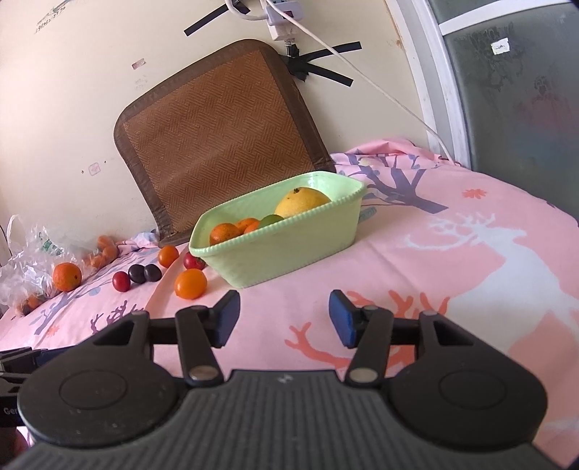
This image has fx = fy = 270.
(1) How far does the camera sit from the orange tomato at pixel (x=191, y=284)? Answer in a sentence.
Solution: The camera sees the orange tomato at pixel (x=191, y=284) at a depth of 0.249 m.
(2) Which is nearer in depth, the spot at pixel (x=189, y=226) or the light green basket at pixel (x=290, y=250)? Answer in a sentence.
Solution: Out of the spot at pixel (x=189, y=226) and the light green basket at pixel (x=290, y=250), closest to the camera is the light green basket at pixel (x=290, y=250).
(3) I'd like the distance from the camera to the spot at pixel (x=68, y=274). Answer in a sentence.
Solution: The spot at pixel (x=68, y=274) appears at a camera distance of 0.418 m.
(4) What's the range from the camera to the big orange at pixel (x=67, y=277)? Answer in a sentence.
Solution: From the lens, the big orange at pixel (x=67, y=277) is about 0.415 m away.
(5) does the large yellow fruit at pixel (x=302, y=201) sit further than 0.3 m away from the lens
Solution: No.
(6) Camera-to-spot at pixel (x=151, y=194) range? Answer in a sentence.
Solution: The spot at pixel (x=151, y=194) is at a depth of 0.533 m.
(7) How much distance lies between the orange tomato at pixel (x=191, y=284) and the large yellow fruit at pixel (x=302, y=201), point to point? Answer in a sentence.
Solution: As the crow flies, the orange tomato at pixel (x=191, y=284) to the large yellow fruit at pixel (x=302, y=201) is 0.133 m.
